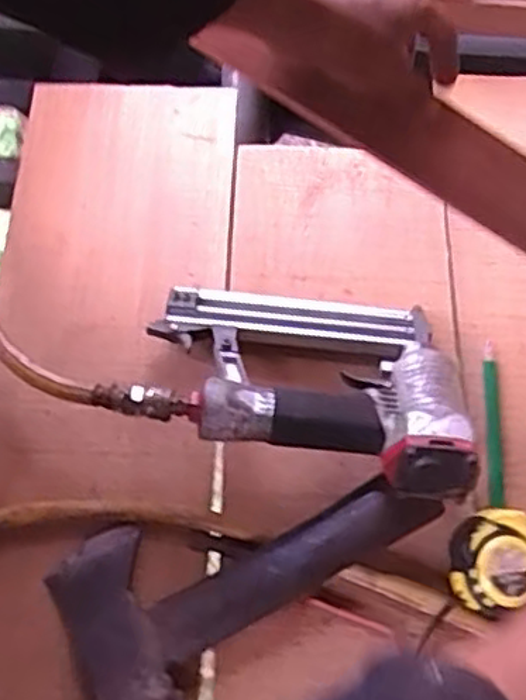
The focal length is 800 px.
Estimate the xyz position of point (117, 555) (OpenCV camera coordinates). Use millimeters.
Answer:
(-104, 143, 605)

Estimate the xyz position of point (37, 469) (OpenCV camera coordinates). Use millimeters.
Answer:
(-170, 86, 627)

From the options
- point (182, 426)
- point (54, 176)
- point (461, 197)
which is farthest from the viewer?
point (54, 176)

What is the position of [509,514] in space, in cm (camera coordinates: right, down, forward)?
(17.2, 11.1, 57.9)

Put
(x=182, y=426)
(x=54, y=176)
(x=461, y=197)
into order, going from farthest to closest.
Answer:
1. (x=54, y=176)
2. (x=182, y=426)
3. (x=461, y=197)

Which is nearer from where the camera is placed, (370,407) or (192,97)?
(370,407)

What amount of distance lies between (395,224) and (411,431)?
229 mm

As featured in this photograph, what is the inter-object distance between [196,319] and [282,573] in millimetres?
199

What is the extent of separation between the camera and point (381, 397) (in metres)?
0.58

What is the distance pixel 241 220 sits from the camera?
0.70m

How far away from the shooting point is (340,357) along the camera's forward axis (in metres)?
0.65

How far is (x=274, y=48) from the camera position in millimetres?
465

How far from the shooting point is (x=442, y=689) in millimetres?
336

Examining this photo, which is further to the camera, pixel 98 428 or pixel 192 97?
pixel 192 97

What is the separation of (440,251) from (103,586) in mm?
383

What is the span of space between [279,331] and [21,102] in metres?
0.52

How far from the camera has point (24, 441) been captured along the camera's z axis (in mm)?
636

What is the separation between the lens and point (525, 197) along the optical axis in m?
0.55

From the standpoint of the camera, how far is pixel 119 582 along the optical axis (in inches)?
23.74

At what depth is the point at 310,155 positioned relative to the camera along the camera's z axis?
731mm

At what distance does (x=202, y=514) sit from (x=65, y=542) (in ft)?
0.33

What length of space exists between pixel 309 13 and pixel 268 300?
0.28 metres
